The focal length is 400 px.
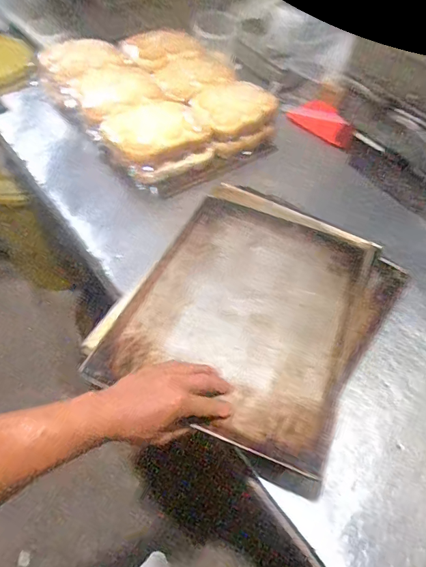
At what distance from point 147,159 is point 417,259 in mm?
599

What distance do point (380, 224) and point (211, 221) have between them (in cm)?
40.5

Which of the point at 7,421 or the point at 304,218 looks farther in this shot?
the point at 304,218

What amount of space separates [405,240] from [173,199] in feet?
1.663

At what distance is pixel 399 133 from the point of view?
835mm

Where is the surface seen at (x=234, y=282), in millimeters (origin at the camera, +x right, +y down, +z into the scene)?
(35, -2, 664)

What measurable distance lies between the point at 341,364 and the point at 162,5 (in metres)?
0.953

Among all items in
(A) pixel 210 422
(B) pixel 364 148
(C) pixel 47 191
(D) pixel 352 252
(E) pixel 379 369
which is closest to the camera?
(A) pixel 210 422

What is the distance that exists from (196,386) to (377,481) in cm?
29.6

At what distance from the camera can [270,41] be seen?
101.1 centimetres

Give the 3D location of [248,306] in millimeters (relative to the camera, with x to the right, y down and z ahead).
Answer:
(56, 36, 637)

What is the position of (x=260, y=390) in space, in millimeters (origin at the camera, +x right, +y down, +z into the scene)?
(64, 145, 546)

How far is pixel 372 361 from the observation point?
663 mm

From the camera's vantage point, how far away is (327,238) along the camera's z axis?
76.6 cm

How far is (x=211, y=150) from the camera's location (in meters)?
0.842

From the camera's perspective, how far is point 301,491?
1.796 feet

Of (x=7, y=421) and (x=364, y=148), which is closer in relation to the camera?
(x=7, y=421)

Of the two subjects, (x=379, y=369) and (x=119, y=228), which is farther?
(x=119, y=228)

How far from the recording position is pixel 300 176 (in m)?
0.964

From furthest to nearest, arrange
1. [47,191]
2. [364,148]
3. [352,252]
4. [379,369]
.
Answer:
[364,148], [47,191], [352,252], [379,369]

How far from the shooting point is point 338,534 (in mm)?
523

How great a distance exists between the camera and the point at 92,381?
21.01 inches

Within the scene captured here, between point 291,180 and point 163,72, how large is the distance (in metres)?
0.389
